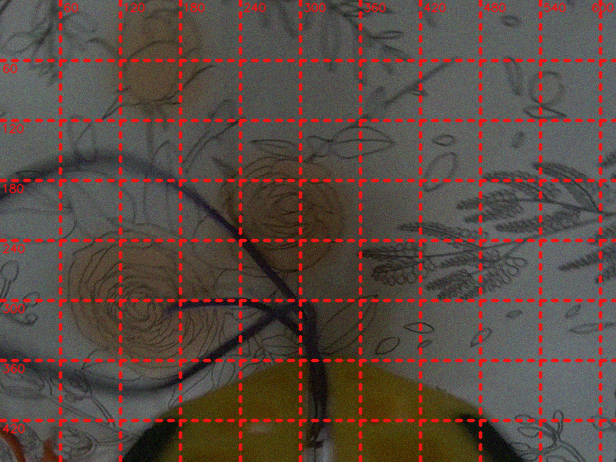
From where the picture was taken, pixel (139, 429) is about 10.5 centimeters away.
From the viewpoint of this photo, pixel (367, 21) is 6.7 centimeters away.
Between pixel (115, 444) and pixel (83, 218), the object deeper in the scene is pixel (115, 444).
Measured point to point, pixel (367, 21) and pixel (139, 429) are 11.7 centimeters apart.
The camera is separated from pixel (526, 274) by 8.1 centimeters.
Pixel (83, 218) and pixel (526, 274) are 9.9 centimeters apart.
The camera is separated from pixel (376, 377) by 7.7 centimeters.
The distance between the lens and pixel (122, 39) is 7.2 centimeters.
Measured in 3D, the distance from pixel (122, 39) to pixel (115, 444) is 10.7 centimeters.
